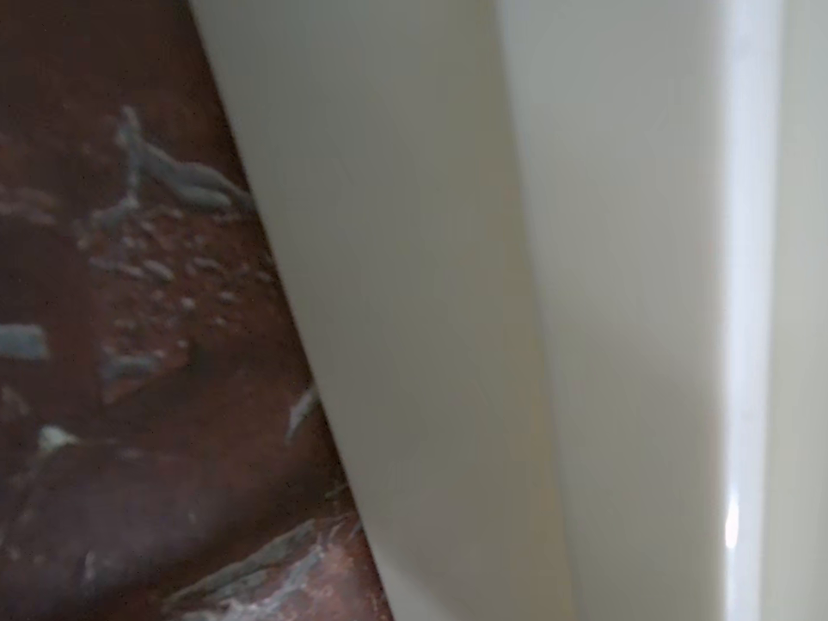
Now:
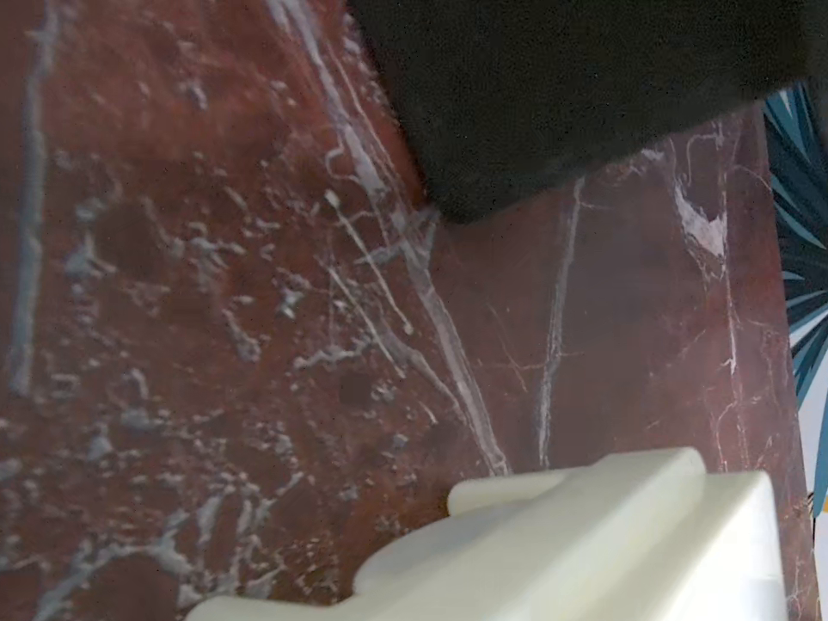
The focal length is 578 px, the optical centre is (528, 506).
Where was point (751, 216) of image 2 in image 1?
out of view
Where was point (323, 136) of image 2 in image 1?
out of view
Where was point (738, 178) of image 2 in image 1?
out of view
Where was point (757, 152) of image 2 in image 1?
out of view
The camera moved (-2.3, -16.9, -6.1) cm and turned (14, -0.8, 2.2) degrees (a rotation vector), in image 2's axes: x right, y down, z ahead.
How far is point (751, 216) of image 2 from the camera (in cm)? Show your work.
Match in image 1: out of view, so can't triangulate
Depth ≈ 36.7 cm
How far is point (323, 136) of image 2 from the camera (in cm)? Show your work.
Match in image 1: out of view, so can't triangulate
Depth ≈ 14.0 cm
